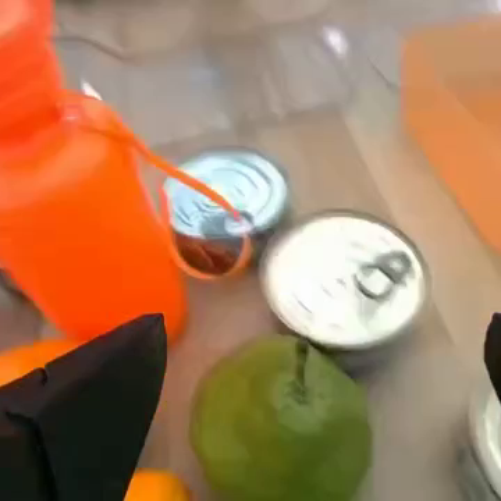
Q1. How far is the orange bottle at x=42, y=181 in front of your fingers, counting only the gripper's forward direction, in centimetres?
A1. 5.7

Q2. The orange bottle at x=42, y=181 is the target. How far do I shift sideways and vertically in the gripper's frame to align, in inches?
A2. left 3.6, up 1.0

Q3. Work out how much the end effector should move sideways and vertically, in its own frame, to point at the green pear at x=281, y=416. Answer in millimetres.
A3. left 10, down 56

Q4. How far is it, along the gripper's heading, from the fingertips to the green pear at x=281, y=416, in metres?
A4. 0.035

